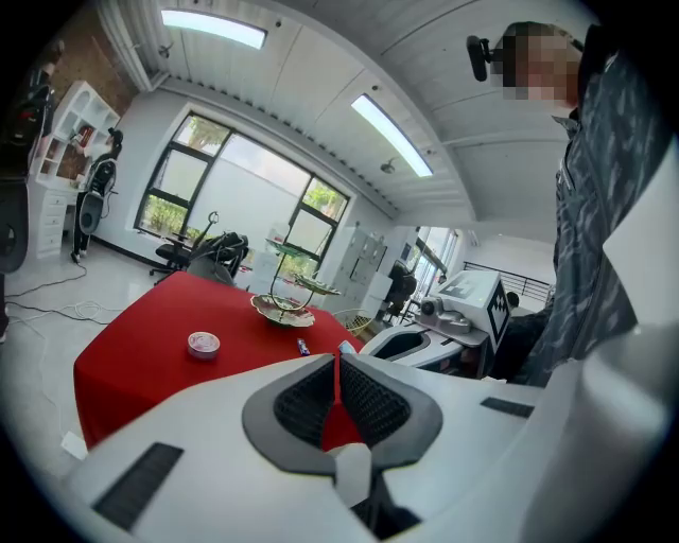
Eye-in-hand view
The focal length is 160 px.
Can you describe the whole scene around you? I'm in a bright, white-walled room with large dark-framed windows and strip lights on the ceiling. In front of my gripper is a table with a red cloth, holding a tiered dish stand, a small round container and a small wrapped item. A person in a dark patterned jacket stands on the right beside another white gripper-like device, and there are office chairs and white shelves in the background.
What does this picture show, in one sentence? It shows a wide-angle view over a white and grey gripper facing a red-covered table with a tiered dish stand on it, with a person standing to the right.
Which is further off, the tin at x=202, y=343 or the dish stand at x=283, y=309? The dish stand
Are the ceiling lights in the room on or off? They are on.
